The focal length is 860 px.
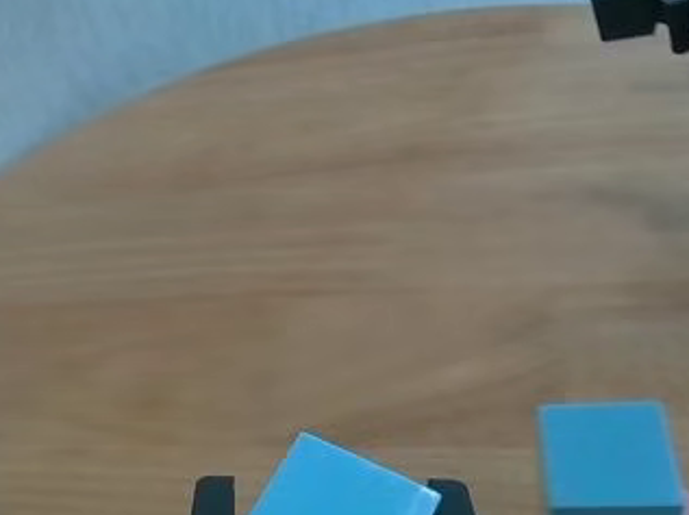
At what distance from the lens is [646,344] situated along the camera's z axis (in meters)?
0.307

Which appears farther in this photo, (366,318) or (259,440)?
(366,318)

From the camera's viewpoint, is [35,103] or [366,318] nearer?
[366,318]

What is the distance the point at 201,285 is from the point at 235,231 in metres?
0.036

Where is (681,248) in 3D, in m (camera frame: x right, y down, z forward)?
(0.129, -0.003, 0.339)

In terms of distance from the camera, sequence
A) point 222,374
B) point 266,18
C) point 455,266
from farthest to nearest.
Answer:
1. point 266,18
2. point 455,266
3. point 222,374

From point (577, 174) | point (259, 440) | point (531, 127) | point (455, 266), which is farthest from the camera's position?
point (531, 127)

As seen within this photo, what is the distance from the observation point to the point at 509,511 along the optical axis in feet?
0.875

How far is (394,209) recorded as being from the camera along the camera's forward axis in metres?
0.386

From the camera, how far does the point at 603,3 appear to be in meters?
0.287

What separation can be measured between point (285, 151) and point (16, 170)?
0.524ft

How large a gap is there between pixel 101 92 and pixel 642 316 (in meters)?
0.352

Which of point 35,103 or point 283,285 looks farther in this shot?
point 35,103

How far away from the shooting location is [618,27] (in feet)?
0.947

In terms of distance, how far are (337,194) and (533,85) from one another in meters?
0.118

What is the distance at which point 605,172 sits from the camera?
0.380 metres

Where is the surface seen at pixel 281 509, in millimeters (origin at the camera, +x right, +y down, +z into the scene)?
(-12, 47, 158)

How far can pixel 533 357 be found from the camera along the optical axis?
0.311 meters

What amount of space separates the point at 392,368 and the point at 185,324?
3.65 inches

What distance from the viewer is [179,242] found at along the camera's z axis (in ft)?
1.305

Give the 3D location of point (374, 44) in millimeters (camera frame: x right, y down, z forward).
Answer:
(17, -123, 501)

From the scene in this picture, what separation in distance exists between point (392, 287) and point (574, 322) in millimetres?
73

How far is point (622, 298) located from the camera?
0.324m
